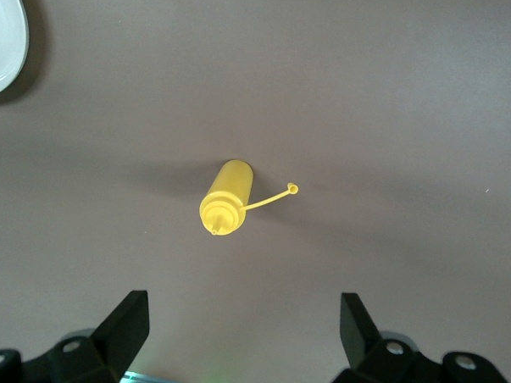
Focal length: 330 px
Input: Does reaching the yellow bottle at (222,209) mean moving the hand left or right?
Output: From what I can see, left.
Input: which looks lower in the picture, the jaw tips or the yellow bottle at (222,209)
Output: The jaw tips are lower in the picture.
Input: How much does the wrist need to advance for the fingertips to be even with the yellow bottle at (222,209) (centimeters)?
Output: Still 16.4 cm.
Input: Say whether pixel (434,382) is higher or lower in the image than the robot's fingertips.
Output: Pixel (434,382) is lower in the image.
